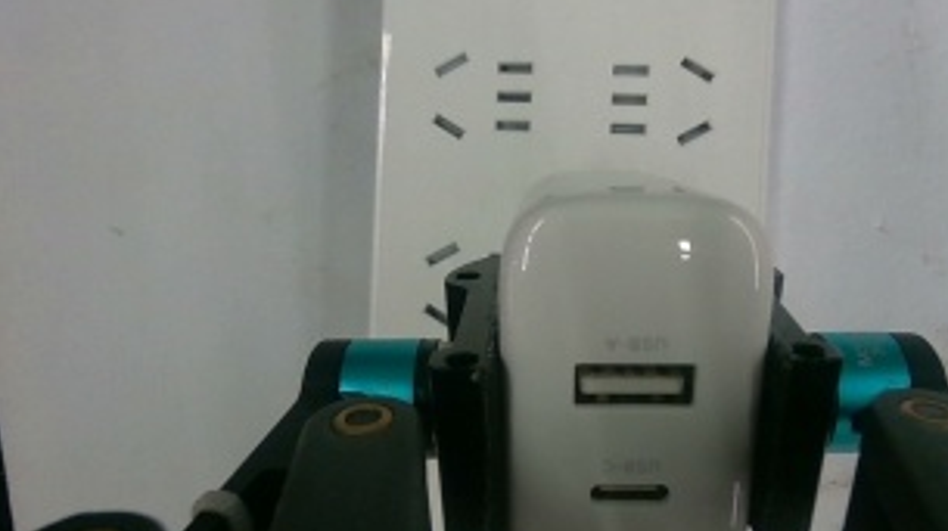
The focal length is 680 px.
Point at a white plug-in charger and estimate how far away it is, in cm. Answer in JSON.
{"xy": [638, 262], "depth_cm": 8.7}
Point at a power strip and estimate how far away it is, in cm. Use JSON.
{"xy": [582, 72], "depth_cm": 14.7}
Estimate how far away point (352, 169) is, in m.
0.181
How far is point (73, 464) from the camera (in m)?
0.190
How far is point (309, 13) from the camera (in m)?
0.181
